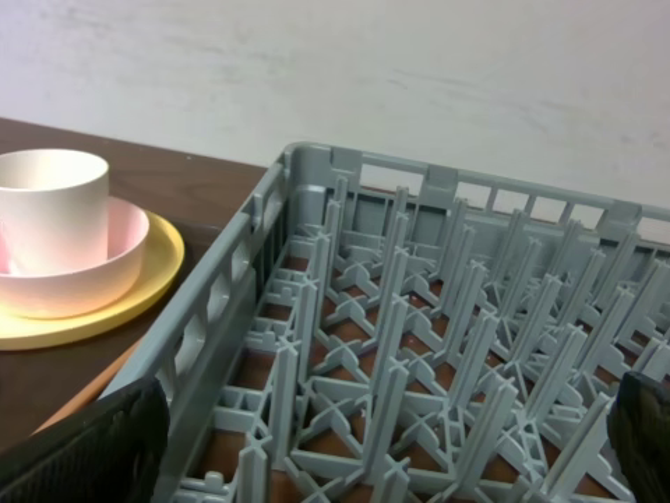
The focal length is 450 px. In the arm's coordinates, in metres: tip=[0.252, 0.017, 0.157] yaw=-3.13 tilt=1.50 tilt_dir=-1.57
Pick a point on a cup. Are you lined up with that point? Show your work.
Cup: at (43, 203)
Going straight down, the gripper lands: below the image
Gap right in the image ≈ -0.211 m
Gap up in the image ≈ 0.197 m
Image right, in the arm's axes = (cos(yaw), sin(yaw)) = (cos(-3.13), sin(-3.13)) = (-1.000, -0.012)
Image up, in the arm's axes = (-sin(yaw), cos(yaw)) = (0.012, -1.000)
Move = gap right × image right + gap up × image up = -0.211 × (-1.000, -0.012) + 0.197 × (0.012, -1.000) = (0.213, -0.194) m
Target = tip + move = (0.252, 0.017) + (0.213, -0.194) = (0.465, -0.177) m
Distance to move = √(0.213² + (-0.194)²) = 0.288 m
Lined up (within 0.02 m)? 0.288 ≥ 0.02, so no
